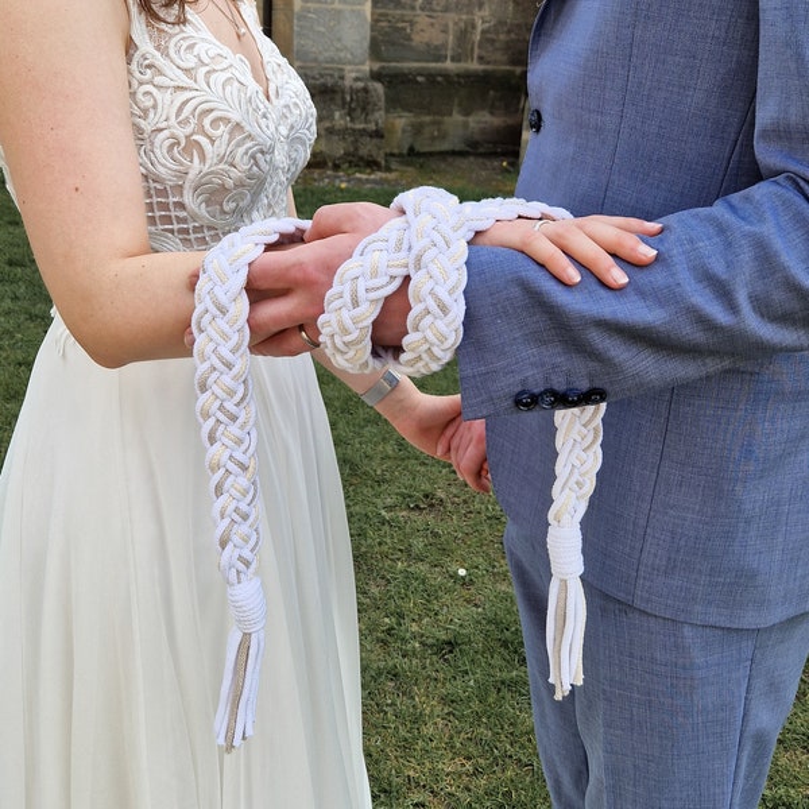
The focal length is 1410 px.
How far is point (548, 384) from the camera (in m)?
1.158
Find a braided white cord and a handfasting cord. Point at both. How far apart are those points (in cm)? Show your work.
Braided white cord: pixel (232, 457), depth ≈ 124.3 cm
Handfasting cord: pixel (353, 349), depth ≈ 114.8 cm
Gap across the image ≈ 14.4 cm
Depth gap = 124.3 − 114.8 = 9.5 cm
Distance = √(gap across the image² + depth gap²) = √(14.4² + 9.5²) = 17.3 cm
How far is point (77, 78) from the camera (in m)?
1.258
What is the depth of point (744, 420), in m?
1.252
